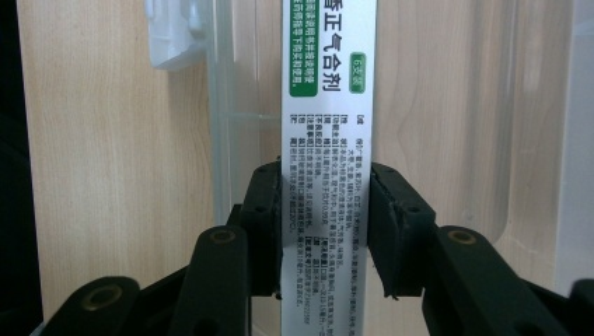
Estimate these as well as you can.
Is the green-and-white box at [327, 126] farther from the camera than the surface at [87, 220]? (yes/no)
No.
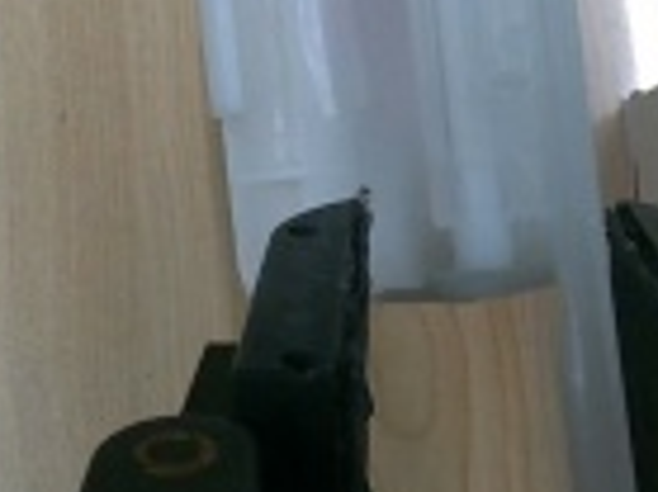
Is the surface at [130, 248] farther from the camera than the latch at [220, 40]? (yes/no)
Yes.
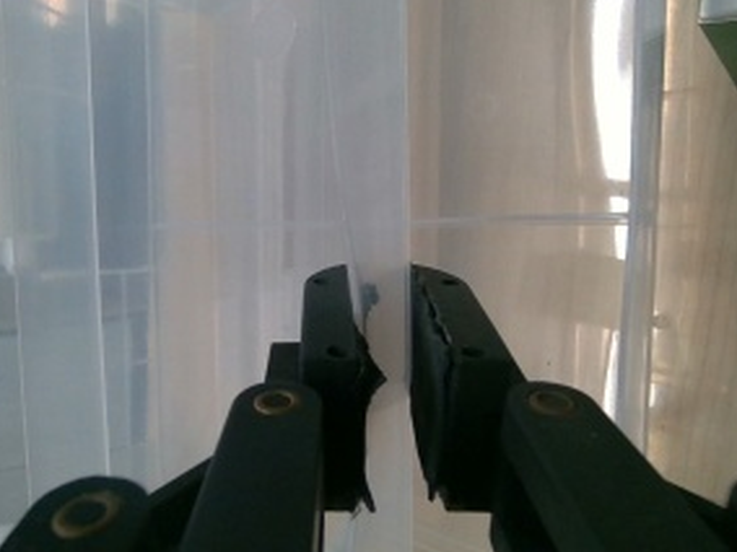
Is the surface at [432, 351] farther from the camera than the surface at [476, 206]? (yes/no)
No.
